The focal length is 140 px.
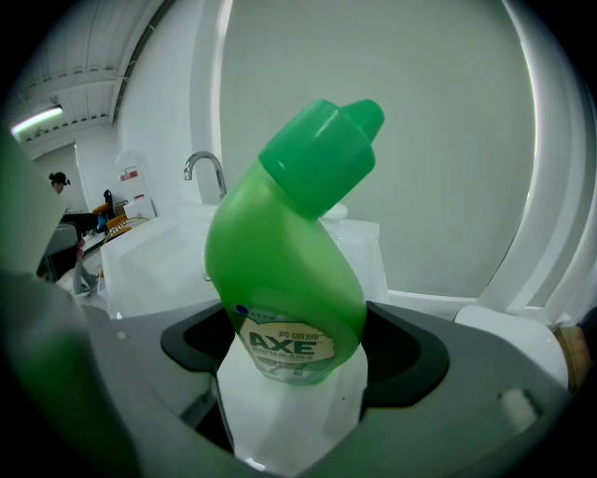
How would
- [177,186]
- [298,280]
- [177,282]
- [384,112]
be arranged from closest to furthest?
[298,280]
[384,112]
[177,282]
[177,186]

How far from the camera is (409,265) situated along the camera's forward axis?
1.708ft

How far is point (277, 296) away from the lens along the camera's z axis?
6.2cm

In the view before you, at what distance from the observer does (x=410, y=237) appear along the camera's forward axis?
0.473m

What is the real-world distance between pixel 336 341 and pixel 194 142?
32.14 inches

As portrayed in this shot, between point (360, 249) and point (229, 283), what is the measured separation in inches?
14.20

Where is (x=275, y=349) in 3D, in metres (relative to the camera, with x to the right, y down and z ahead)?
(-0.016, 0.077, 0.077)

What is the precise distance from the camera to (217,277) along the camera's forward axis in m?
0.067

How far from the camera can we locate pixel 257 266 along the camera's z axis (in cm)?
6.0

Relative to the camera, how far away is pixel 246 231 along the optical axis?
0.188 feet

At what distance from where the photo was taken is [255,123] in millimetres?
502

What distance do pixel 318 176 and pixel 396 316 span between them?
0.088 meters

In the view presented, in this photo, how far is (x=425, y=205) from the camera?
15.90 inches

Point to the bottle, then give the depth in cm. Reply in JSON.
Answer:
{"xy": [285, 271], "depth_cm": 5.9}

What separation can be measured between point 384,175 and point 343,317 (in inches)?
20.10

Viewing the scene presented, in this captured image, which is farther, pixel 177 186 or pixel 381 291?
pixel 177 186

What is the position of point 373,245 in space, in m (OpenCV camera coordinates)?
(0.201, 0.033, 0.356)

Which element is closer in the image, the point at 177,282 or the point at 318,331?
the point at 318,331
